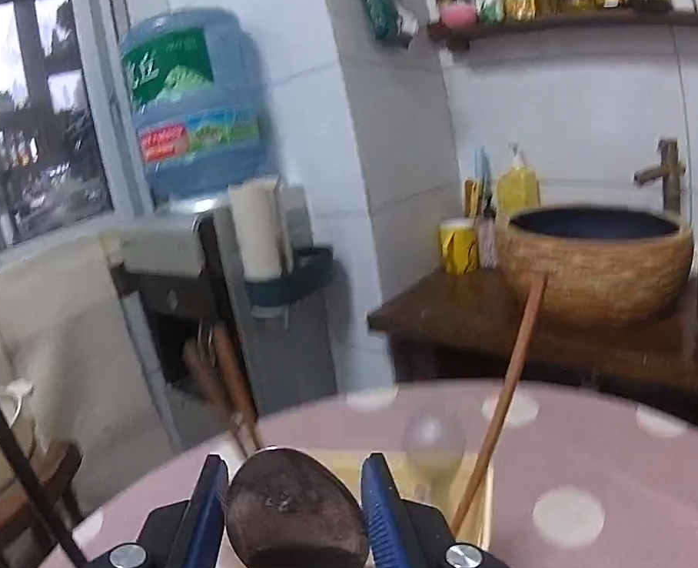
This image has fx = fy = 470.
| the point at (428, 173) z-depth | 107.9 cm |
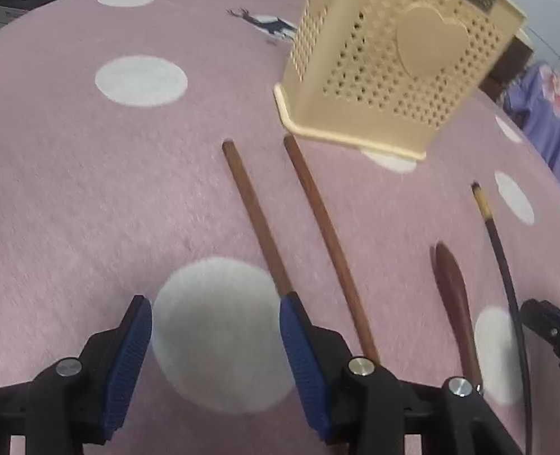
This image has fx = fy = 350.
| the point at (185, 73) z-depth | 24.1 cm |
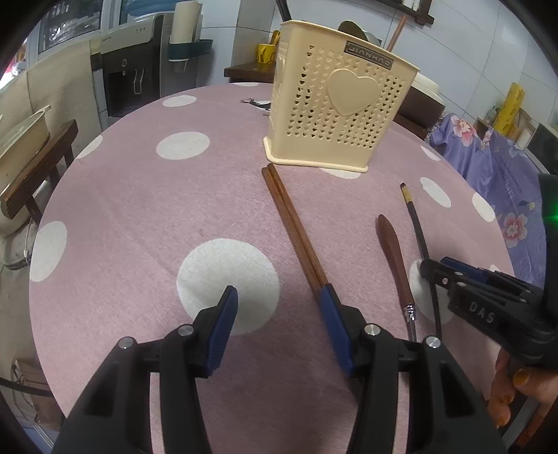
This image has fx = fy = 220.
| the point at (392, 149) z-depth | 33.5 cm |
